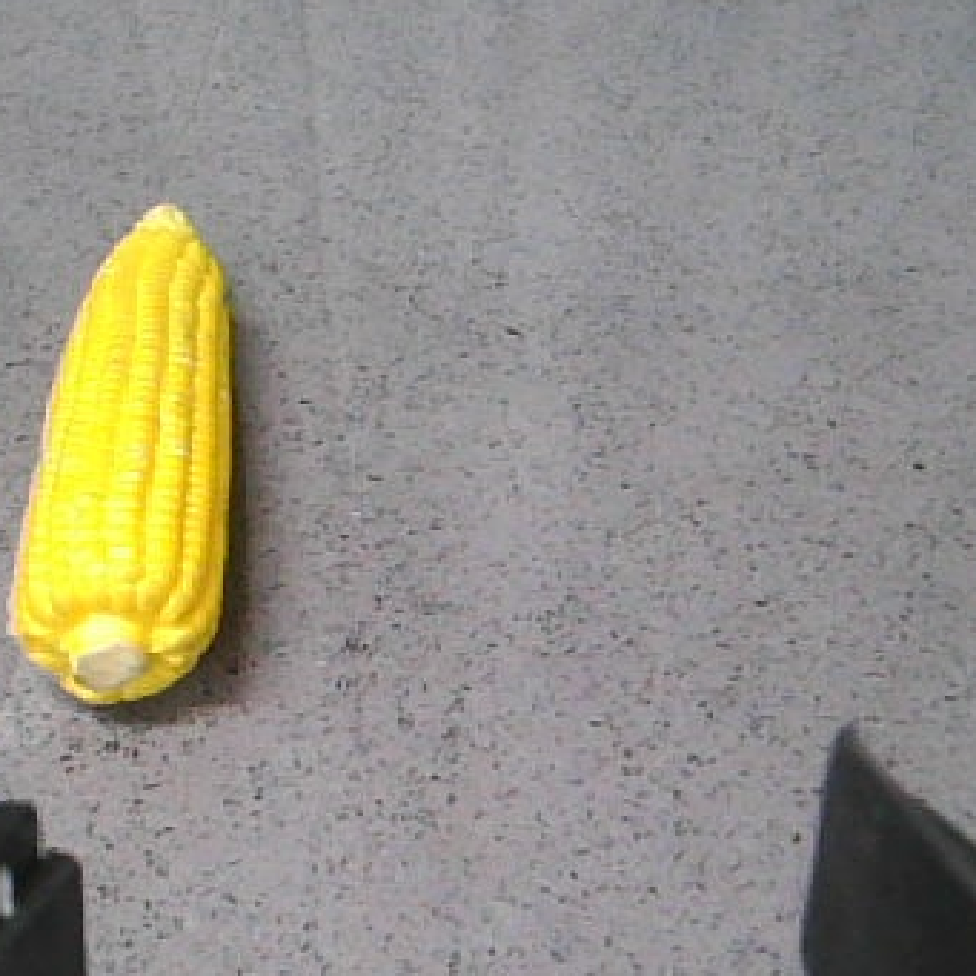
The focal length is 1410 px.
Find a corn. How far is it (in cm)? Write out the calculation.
Pixel: (135, 456)
Opposite edges: (44, 443), (234, 470)
Span in the image = √((234 − 44)² + (470 − 443)²) = 192 px
True span ≈ 4.7 cm
Distance from the camera = focal length × true span / span in the image = 1410 × 4.7 / 192 = 34.5 cm
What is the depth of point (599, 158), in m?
0.515
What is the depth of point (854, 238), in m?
0.477
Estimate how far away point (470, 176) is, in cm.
50.8
